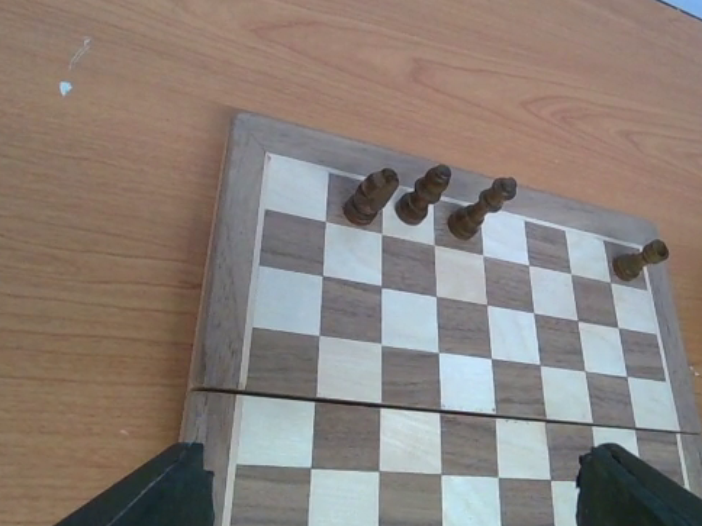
Question: Work out how far the spot at (319, 277) is from the camera's viewpoint.
Options: 273 mm | 193 mm
Answer: 273 mm

Question: What's the camera's distance to the spot at (379, 310)?
Options: 184 mm | 277 mm
Answer: 277 mm

Question: Is the spot at (431, 273) more distant from the camera than 100 mm?
Options: No | Yes
Answer: Yes

Question: Tell me the distance from the viewpoint to the spot at (19, 347).
Options: 429 mm | 765 mm | 240 mm | 135 mm
Answer: 240 mm

Question: Work out how far the spot at (431, 273) is from the spot at (319, 277).
Options: 62 mm | 33 mm
Answer: 62 mm

Question: How far is the spot at (34, 158) from me, looking through this camera?
Options: 419 mm | 274 mm
Answer: 274 mm

Question: The spot at (173, 436) or the spot at (611, 433): which one is farther away from the camera?
Options: the spot at (611, 433) | the spot at (173, 436)
Answer: the spot at (611, 433)

